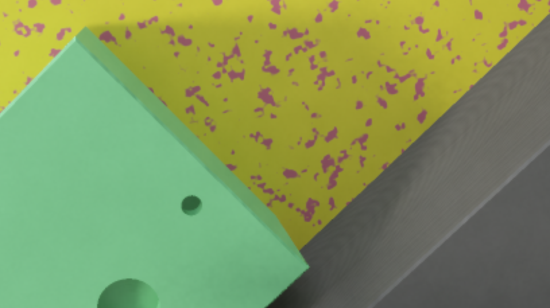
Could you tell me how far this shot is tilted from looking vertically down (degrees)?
Roughly 17 degrees
